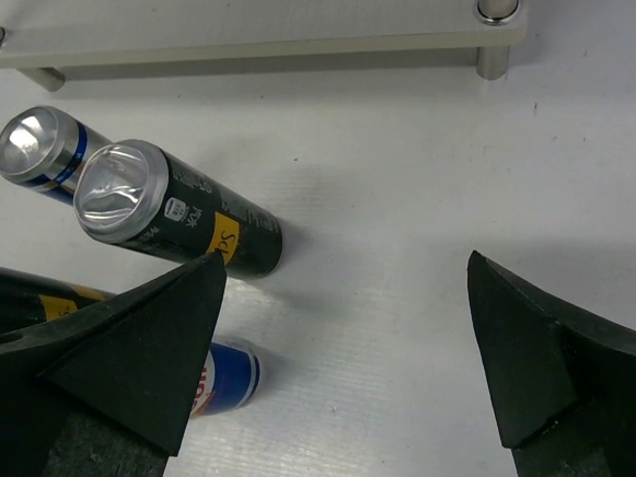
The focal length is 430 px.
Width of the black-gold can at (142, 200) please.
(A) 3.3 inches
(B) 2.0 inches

(B)

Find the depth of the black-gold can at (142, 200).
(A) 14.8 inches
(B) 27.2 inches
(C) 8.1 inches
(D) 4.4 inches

(C)

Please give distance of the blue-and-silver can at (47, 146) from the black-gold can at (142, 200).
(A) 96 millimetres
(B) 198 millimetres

(A)

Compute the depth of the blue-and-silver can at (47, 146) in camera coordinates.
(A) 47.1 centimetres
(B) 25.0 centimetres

(B)

